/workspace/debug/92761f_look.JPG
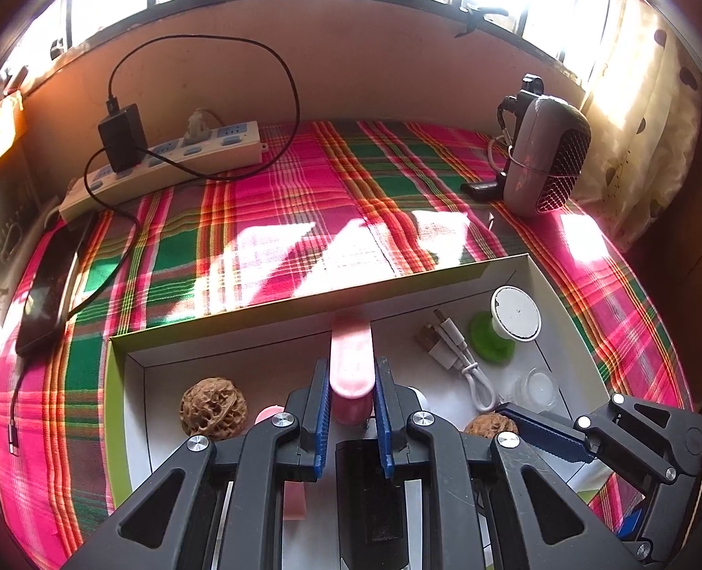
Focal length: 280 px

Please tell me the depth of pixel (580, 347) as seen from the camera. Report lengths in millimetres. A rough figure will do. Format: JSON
{"answer_mm": 118}
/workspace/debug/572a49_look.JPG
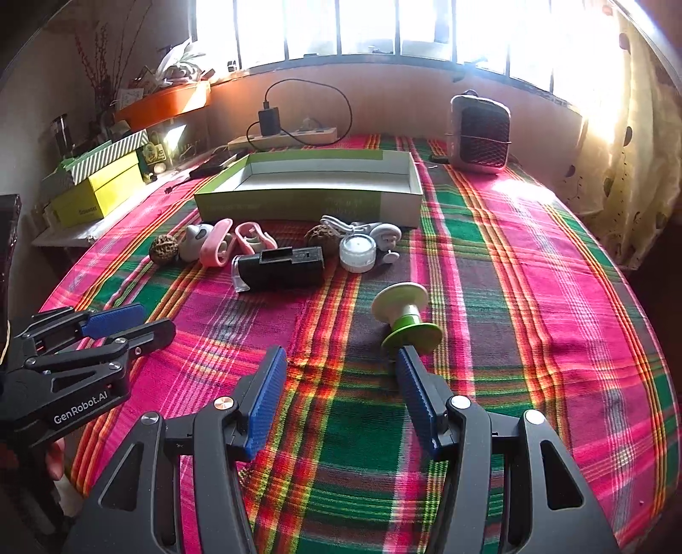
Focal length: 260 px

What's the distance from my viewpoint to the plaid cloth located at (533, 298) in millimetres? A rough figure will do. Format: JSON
{"answer_mm": 167}
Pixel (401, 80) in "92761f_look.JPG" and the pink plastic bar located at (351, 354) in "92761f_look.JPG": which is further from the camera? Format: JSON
{"answer": "pixel (401, 80) in \"92761f_look.JPG\""}
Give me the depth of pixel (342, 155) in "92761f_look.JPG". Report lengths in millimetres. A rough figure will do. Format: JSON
{"answer_mm": 278}
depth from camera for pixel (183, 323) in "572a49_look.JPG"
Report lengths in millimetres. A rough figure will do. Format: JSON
{"answer_mm": 166}
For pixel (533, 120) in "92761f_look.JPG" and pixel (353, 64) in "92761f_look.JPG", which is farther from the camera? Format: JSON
{"answer": "pixel (353, 64) in \"92761f_look.JPG\""}
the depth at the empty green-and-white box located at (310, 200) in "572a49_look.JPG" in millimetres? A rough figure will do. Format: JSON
{"answer_mm": 236}
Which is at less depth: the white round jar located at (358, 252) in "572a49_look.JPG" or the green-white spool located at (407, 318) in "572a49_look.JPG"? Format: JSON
{"answer": "green-white spool"}
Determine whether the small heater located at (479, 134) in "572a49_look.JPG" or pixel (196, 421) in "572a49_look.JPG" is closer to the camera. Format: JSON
{"answer": "pixel (196, 421) in \"572a49_look.JPG\""}
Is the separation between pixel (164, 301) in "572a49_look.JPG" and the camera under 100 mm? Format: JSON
{"answer": false}
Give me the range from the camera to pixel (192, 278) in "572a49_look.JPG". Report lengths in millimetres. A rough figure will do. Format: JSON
{"answer_mm": 201}
